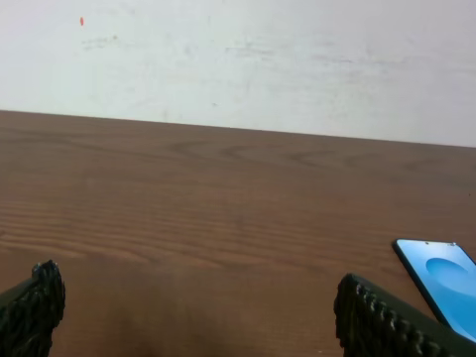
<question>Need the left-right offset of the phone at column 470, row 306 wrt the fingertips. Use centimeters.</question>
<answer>The side offset from the fingertips to the phone at column 470, row 306 works out to 24.5 cm to the right.</answer>
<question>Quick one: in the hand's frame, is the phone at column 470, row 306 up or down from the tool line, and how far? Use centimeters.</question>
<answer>Measured in the wrist cam image, the phone at column 470, row 306's vertical distance from the end effector's aim line is 15.8 cm down.</answer>
